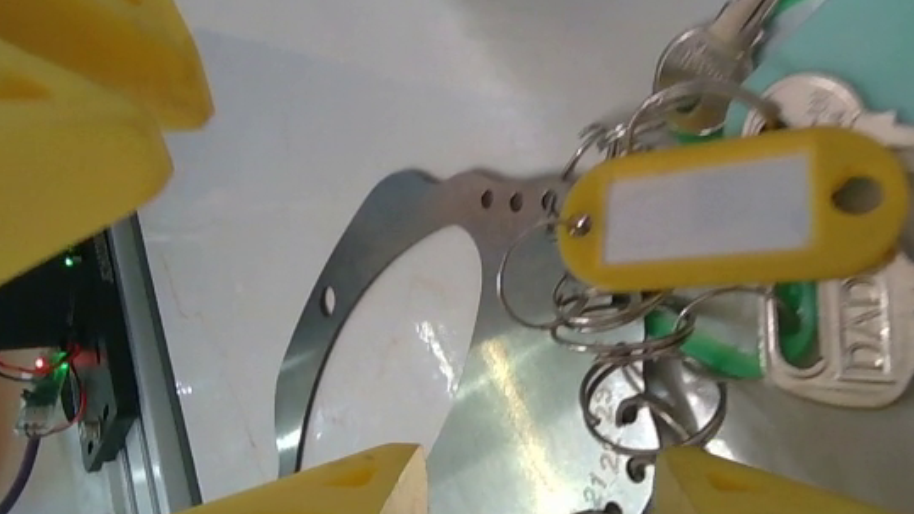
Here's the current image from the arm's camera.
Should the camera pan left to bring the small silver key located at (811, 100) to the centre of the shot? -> no
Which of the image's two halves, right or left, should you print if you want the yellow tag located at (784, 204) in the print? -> right
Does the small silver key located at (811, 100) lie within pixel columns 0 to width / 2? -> no
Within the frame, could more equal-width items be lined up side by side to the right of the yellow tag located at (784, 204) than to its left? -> no
